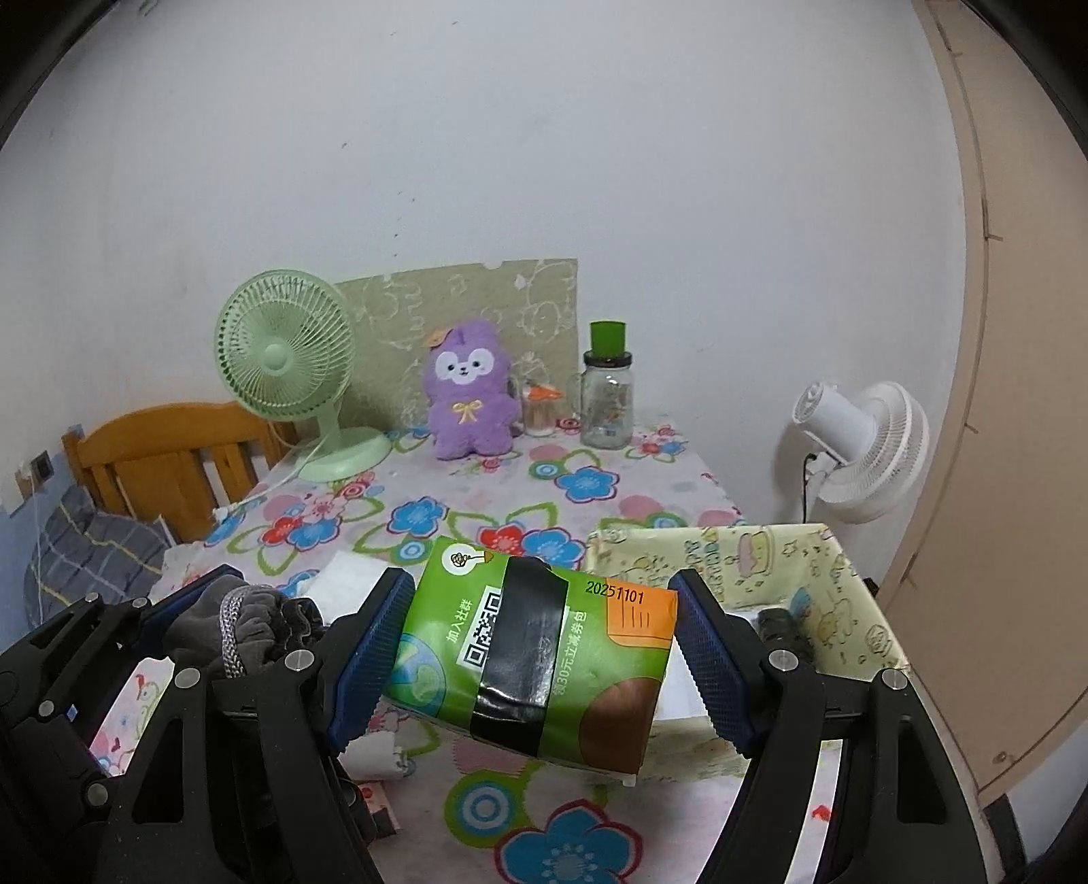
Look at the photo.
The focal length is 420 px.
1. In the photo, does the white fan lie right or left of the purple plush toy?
Right.
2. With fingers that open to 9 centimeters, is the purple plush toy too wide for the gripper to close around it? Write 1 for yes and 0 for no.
1
